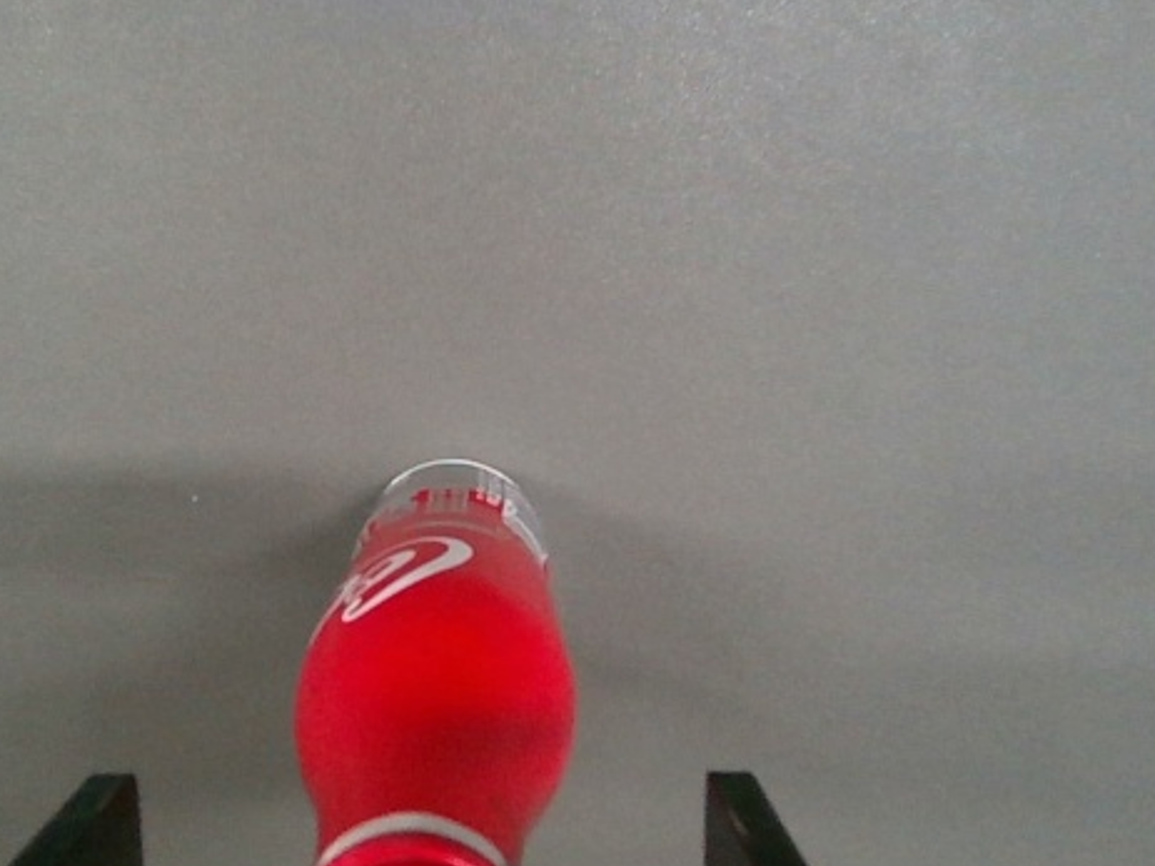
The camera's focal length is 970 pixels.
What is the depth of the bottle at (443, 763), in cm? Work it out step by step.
Actual size ≈ 4.5 cm
Edge pixels: (297, 755), (564, 770)
Size in pixels = √((564 - 297)² + (770 - 755)²) = 267 px
Distance from the camera = focal length · actual size / size in pixels = 970 · 4.5 / 267 = 16.3 cm
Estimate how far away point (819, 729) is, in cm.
29.5
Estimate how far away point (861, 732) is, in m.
0.295
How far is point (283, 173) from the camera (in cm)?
26.9
